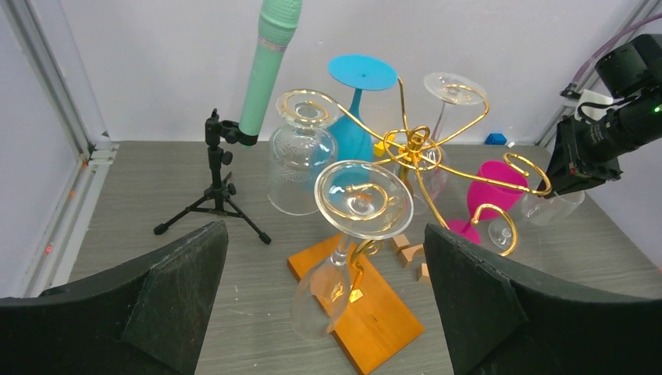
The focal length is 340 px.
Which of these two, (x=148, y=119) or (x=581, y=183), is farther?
(x=148, y=119)

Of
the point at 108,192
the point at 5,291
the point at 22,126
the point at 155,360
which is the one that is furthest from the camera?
the point at 108,192

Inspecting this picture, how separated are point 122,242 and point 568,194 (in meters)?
0.73

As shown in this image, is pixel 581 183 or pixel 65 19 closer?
pixel 581 183

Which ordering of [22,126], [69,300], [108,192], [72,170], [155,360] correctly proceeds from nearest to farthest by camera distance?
1. [69,300]
2. [155,360]
3. [22,126]
4. [108,192]
5. [72,170]

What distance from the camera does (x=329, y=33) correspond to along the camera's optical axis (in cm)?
66.2

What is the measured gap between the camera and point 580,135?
48.4cm

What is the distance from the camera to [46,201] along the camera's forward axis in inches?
23.08

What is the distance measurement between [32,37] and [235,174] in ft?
1.29

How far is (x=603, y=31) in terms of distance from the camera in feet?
2.51

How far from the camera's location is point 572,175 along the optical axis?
49.0 centimetres

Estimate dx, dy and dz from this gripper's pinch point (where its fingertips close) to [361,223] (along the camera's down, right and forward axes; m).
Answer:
(0.004, 0.023, 0.070)

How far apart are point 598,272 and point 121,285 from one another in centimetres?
84.7

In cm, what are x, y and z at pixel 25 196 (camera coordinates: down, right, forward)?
(1.3, -48.9, 53.3)

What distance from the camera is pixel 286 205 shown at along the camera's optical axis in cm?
34.5

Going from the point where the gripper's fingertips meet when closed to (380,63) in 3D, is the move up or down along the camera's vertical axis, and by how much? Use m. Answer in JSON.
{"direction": "up", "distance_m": 0.155}

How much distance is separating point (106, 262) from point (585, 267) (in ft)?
2.89

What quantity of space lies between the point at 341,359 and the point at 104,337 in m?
0.47

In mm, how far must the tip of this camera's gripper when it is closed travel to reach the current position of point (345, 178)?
99

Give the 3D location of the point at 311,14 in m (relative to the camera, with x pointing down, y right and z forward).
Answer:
(-0.326, -0.036, 0.629)

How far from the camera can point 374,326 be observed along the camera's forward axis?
1.640ft

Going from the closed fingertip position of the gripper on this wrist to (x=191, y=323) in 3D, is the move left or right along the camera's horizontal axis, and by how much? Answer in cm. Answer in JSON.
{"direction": "left", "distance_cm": 4.3}

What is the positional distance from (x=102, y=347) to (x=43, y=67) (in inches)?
28.28

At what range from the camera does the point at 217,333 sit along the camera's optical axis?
1.566 ft

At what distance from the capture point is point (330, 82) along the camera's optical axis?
73.9 cm

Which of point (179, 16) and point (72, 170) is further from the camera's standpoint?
point (72, 170)

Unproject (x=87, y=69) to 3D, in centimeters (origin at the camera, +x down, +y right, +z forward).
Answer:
(-22.1, -45.5, 62.2)
